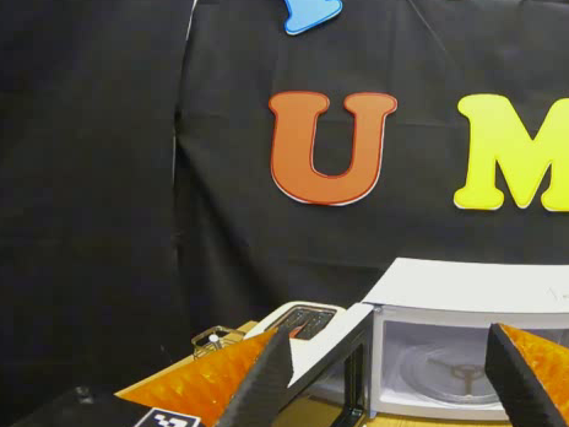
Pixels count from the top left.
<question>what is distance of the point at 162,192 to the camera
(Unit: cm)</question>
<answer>99.4 centimetres.</answer>
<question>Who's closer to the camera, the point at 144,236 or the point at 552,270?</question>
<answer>The point at 552,270.</answer>
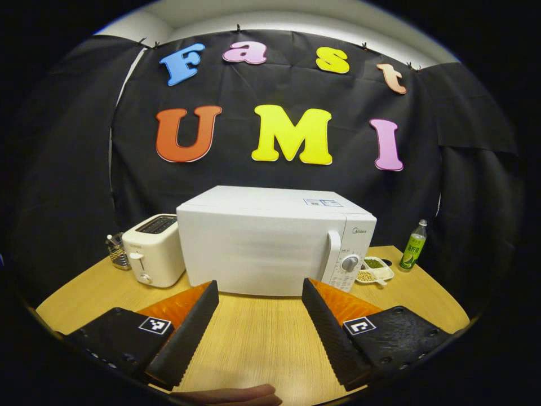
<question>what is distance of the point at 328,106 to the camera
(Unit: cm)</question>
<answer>68.5 centimetres.</answer>
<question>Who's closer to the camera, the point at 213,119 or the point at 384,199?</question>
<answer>The point at 213,119.</answer>
